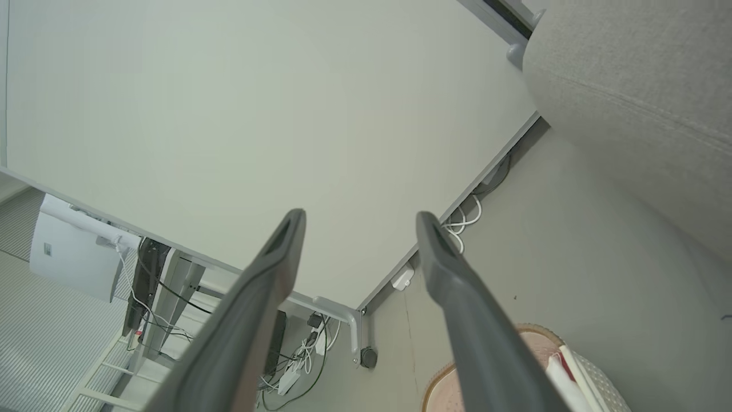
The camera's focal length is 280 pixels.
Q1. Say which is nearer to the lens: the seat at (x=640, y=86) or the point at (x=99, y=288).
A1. The seat at (x=640, y=86)

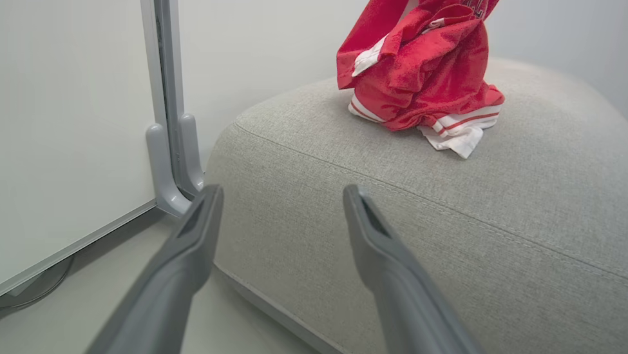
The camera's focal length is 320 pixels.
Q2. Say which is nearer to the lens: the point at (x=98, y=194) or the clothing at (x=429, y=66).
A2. The clothing at (x=429, y=66)

